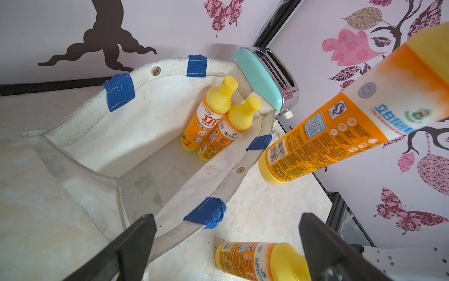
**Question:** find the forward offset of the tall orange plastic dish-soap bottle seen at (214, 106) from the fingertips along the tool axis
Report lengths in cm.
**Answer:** 22.6

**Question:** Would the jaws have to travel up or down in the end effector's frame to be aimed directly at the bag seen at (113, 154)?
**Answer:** down

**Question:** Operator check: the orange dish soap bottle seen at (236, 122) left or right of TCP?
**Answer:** right

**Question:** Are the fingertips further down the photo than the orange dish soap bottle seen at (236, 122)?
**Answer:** Yes

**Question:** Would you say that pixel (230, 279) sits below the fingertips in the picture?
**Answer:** Yes

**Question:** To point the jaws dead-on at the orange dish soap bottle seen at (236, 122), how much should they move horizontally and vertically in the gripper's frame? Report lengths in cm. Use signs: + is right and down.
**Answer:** (2.0, 3.0)

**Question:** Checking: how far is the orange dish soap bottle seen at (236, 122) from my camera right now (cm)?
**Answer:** 30.6

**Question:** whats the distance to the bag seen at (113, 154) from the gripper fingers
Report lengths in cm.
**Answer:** 25.3

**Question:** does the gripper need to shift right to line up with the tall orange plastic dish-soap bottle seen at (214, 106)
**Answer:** No

